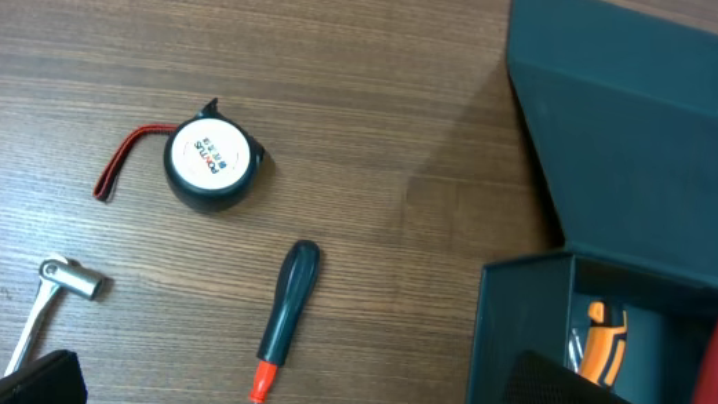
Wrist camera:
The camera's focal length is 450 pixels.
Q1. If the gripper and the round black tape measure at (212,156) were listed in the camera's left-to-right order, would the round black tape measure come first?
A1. yes

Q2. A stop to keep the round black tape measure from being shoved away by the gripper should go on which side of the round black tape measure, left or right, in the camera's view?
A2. left

